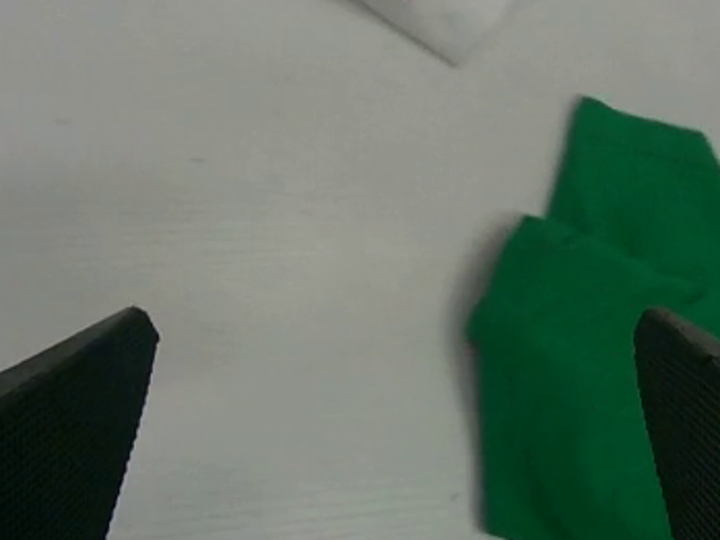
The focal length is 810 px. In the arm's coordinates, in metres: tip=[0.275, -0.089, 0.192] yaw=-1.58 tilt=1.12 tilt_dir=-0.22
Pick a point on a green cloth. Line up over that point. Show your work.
Green cloth: at (642, 233)
Where the gripper would land: (204, 393)
Gap right in the image: about 0.210 m
Gap up in the image: about 0.084 m
Image right, in the arm's axes = (cos(yaw), sin(yaw)) = (cos(-1.58), sin(-1.58)) = (-0.009, -1.000)
Image up, in the arm's axes = (-sin(yaw), cos(yaw)) = (1.000, -0.009)
Move = gap right * image right + gap up * image up = 0.210 * (-0.009, -1.000) + 0.084 * (1.000, -0.009) = (0.082, -0.211) m
Target = tip + move = (0.275, -0.089) + (0.082, -0.211) = (0.357, -0.300) m
Distance to move = sqrt(0.082^2 + (-0.211)^2) = 0.226 m
Already lined up (within 0.02 m)? 0.226 >= 0.02, so no
